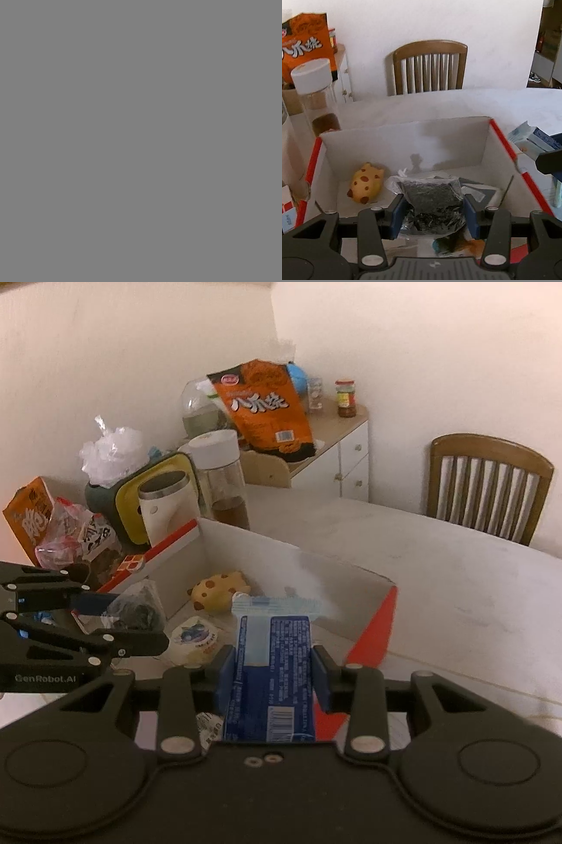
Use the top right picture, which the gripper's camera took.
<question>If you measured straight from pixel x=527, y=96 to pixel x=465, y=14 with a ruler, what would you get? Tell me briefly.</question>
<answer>About 723mm apart.</answer>
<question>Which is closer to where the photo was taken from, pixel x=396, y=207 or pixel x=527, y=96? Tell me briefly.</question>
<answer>Pixel x=396, y=207 is nearer the lens.</answer>
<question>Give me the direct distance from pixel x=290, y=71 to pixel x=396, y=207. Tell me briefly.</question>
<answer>Around 586mm.</answer>
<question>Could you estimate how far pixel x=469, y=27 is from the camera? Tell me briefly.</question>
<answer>1100mm from the camera.</answer>
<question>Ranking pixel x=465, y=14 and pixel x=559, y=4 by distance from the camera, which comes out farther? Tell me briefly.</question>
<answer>Pixel x=559, y=4, by depth.</answer>
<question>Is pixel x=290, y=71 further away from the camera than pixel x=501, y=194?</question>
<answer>Yes.</answer>
